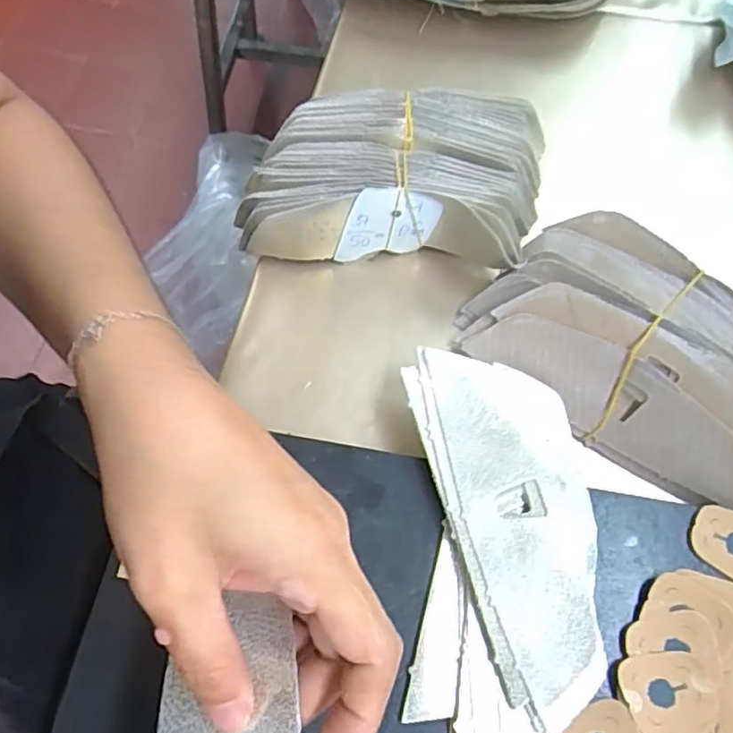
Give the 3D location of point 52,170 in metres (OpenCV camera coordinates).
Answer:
(-0.136, -0.085, 0.276)

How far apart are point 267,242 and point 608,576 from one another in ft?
0.864

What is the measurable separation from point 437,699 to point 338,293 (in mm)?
231

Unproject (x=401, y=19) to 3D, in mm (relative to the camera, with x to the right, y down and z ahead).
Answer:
(27, -266, 490)

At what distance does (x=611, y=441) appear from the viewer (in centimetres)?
33.9

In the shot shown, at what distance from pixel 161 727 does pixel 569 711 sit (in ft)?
0.552

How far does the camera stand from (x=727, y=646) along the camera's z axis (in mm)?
278

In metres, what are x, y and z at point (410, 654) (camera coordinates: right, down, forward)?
(0.020, 0.132, 0.286)

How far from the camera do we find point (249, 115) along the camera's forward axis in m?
1.457

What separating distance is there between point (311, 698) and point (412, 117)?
31.7cm

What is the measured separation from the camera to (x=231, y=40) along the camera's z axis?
1.328m

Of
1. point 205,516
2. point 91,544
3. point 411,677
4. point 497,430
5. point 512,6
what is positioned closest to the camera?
point 205,516

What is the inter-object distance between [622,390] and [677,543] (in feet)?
0.263

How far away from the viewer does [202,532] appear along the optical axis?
0.582 feet

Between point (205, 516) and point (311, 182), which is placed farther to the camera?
point (311, 182)

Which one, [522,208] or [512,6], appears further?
[512,6]

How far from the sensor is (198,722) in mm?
205

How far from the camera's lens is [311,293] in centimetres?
39.3

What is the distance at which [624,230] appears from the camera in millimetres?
367

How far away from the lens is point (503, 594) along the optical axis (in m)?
0.284

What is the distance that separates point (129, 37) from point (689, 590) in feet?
5.484

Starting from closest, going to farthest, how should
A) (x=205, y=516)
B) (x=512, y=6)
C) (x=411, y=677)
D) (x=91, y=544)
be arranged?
(x=205, y=516) → (x=411, y=677) → (x=91, y=544) → (x=512, y=6)

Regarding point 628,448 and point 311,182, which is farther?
point 311,182
